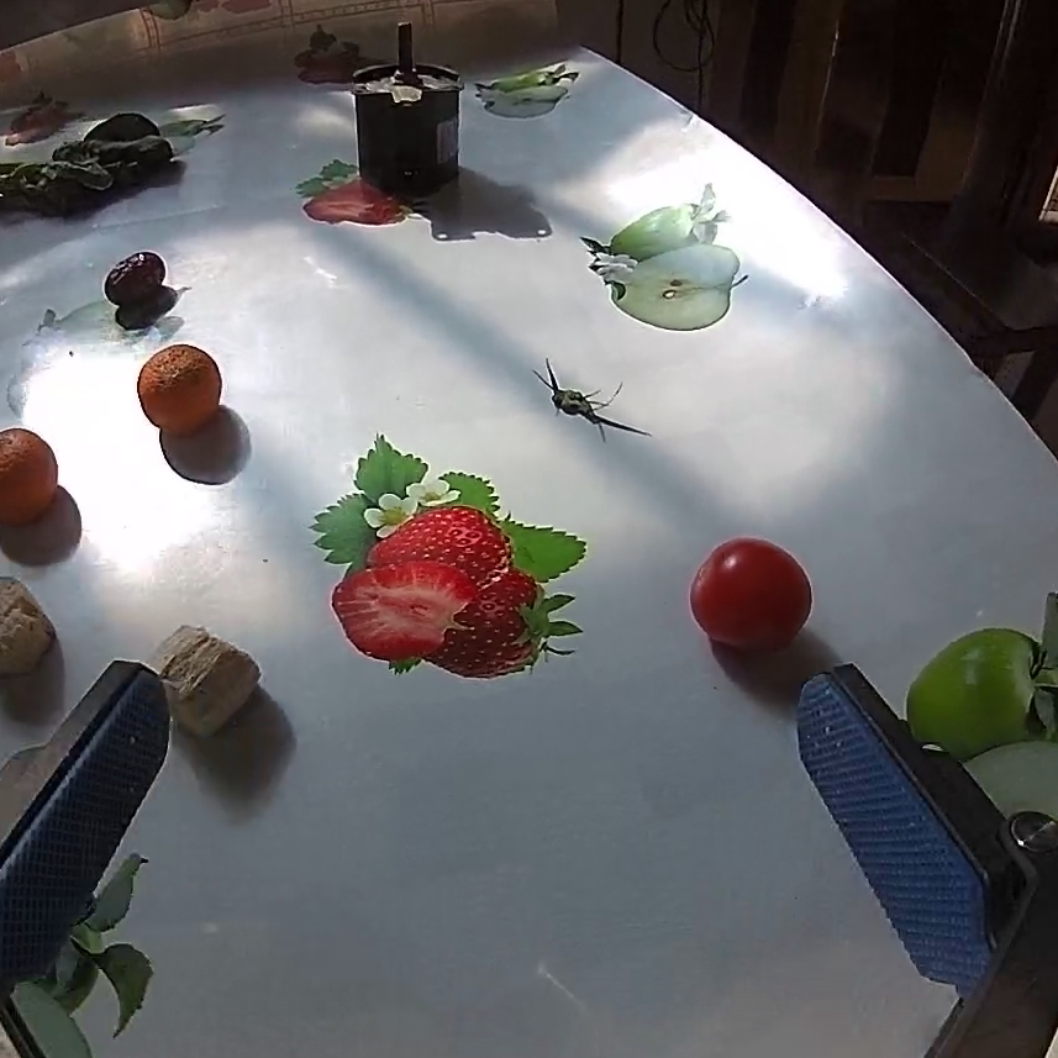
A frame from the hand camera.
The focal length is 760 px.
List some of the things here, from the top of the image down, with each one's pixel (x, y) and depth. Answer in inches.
dark brown dried fruit: [138, 278]; 12.3 in
small orange fruit: [179, 388]; 9.6 in
red tomato: [753, 594]; 7.2 in
beige cork piece: [208, 679]; 6.6 in

